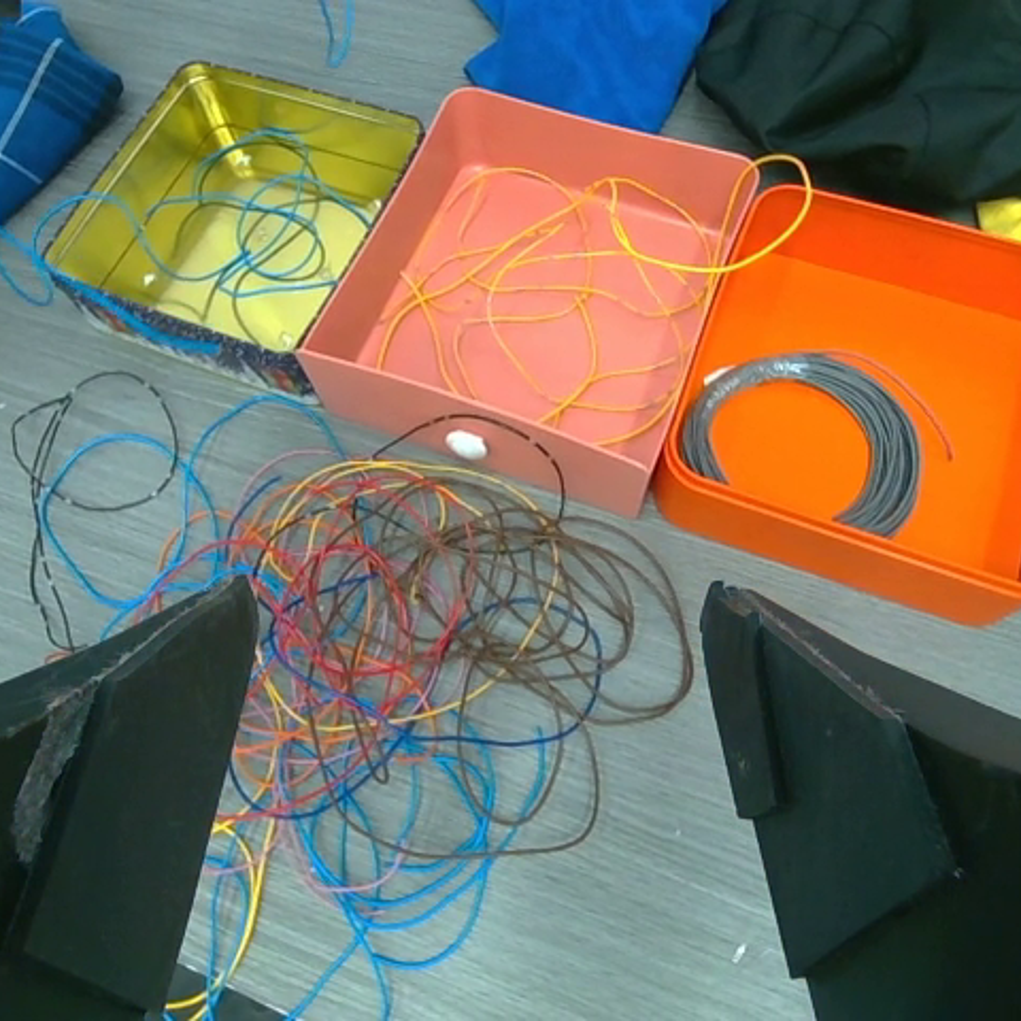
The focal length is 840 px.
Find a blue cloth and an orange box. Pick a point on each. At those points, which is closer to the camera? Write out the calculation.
Blue cloth: pixel (611, 62), depth: about 51.8 cm
Orange box: pixel (998, 328), depth: about 45.8 cm
Compare the depths: 45.8 < 51.8
Closer to the camera: orange box
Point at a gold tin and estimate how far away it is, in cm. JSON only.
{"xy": [360, 147], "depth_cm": 51.1}
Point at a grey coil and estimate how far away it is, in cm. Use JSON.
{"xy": [885, 500], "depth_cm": 41.8}
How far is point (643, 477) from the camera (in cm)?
38.2
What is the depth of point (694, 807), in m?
0.380
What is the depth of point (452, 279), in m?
0.496
